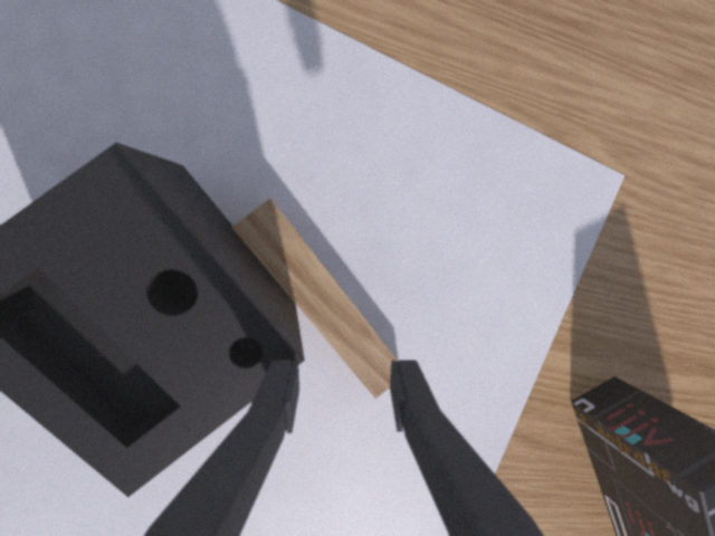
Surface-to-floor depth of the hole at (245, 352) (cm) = 1.2
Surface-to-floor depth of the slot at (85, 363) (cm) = 1.1
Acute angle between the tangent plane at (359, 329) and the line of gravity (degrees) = 90
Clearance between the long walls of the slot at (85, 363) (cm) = 1.8
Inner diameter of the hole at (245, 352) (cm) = 0.9
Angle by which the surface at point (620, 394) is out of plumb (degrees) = 0
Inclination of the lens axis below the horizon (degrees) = 74
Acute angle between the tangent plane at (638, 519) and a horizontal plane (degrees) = 90
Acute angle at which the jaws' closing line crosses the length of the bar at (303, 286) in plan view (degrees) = 53
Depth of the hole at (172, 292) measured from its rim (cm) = 2.1
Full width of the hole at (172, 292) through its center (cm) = 1.2
